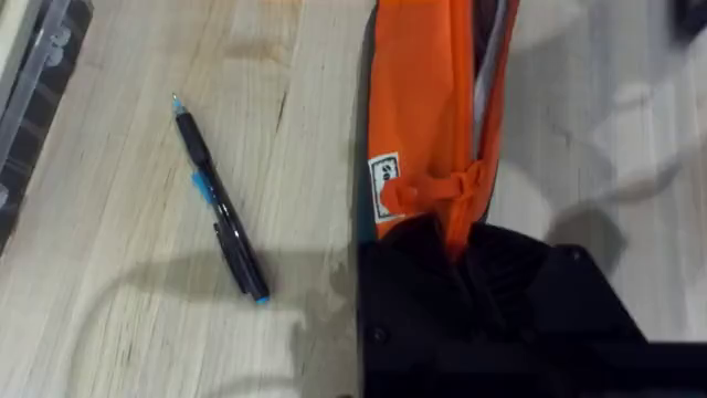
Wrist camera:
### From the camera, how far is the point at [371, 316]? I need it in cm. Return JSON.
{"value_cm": 13.4}

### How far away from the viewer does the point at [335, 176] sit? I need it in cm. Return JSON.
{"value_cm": 26.7}

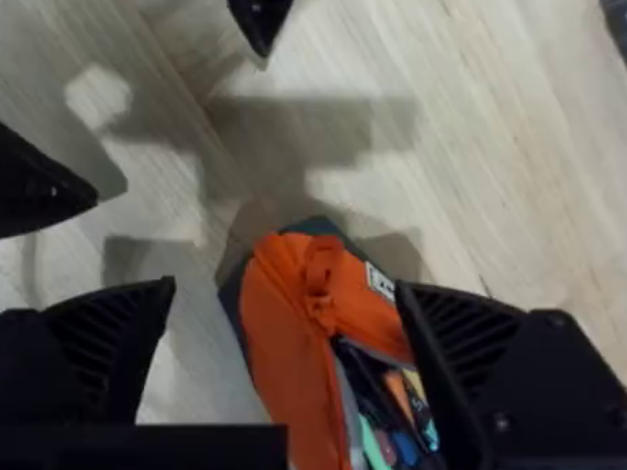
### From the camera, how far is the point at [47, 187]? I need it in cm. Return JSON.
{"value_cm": 17.8}

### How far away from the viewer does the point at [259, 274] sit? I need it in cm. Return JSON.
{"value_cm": 23.7}

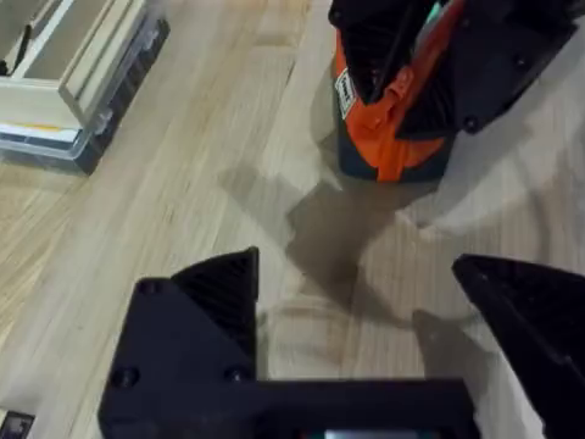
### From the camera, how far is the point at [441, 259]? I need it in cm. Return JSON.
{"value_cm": 30.9}

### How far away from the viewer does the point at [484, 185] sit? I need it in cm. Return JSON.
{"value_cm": 33.6}

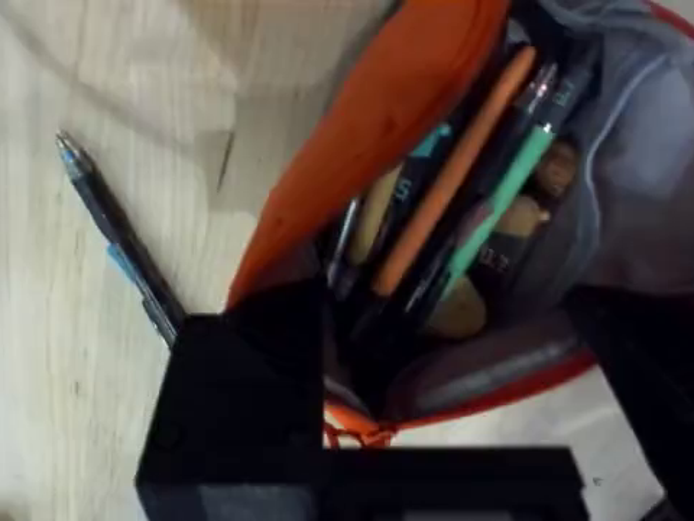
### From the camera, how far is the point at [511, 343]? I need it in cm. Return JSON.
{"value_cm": 21.3}

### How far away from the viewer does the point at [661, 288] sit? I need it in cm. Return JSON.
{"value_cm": 19.4}

